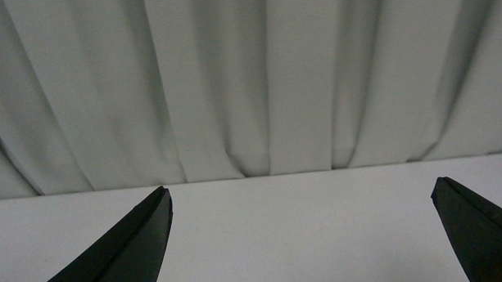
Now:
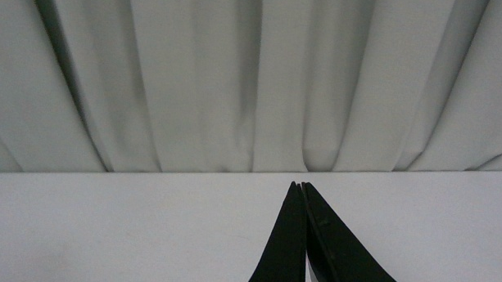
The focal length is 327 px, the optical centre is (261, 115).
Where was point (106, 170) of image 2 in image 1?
[37, 194]
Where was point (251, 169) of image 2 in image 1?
[185, 180]
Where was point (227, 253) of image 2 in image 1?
hidden
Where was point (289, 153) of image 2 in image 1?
[218, 160]
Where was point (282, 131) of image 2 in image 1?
[203, 138]
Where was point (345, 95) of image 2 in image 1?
[260, 95]
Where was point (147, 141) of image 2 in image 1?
[71, 161]
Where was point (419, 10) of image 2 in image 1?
[309, 2]
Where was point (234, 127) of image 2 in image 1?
[155, 138]
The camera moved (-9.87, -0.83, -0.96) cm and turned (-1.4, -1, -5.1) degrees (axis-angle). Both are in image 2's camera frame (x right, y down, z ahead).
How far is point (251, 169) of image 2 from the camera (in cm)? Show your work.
Match in image 1: (185, 180)
Lens distortion: small
Corrected for the turn = (185, 180) rotated by (1.4, 1, 5.1) degrees = (186, 165)
Shift in x = 186 − 251 = -65 px
Pixels from centre = 186 − 261 = -75 px
Depth = (focal length × move right − pixels from centre × move ahead) / shift = (327 × (-9.87) − (-75) × (-0.96)) / (-65) = (-3227.49 − 72) / (-65) = -3299.49 / (-65) = 50.8 cm
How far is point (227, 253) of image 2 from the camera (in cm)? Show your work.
Match in image 1: hidden, so can't triangulate
Depth ≈ 39.8 cm
